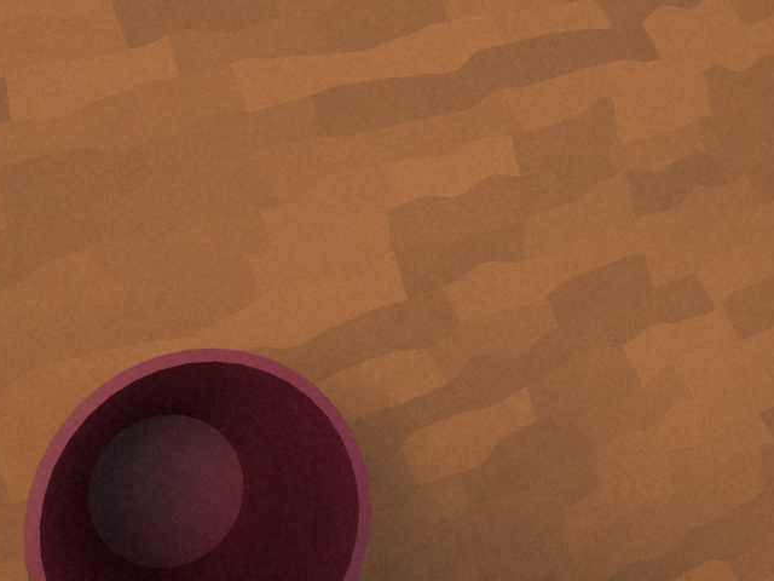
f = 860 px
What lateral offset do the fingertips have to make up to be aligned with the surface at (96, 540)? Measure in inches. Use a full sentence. The off-center distance of the surface at (96, 540) from the gripper centerline is 3 in to the left.
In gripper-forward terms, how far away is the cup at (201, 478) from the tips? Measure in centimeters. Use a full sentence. The cup at (201, 478) lies ahead of the gripper tips, along the gripper axis, by 17 cm.
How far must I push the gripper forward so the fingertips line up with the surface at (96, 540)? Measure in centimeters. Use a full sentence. The remaining forward travel before the fingers are even with the surface at (96, 540) is 14 cm.
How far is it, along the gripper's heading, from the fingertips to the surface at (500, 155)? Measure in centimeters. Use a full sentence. The approach depth from the fingertips to the surface at (500, 155) is about 26 cm.
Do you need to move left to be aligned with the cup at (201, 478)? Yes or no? yes
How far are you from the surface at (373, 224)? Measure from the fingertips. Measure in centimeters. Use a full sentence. The gap between the jaw tips and the surface at (373, 224) is about 23 cm.
